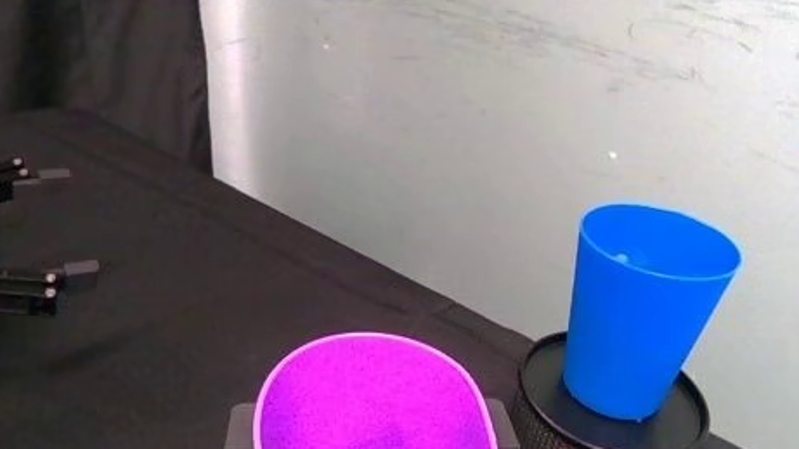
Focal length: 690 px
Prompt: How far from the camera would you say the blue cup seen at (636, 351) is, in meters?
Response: 0.279 meters

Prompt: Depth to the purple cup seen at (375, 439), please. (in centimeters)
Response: 16.9 centimeters

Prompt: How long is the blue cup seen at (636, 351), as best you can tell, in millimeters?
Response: 96 millimeters

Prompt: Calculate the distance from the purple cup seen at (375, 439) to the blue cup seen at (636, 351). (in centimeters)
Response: 16.1 centimeters

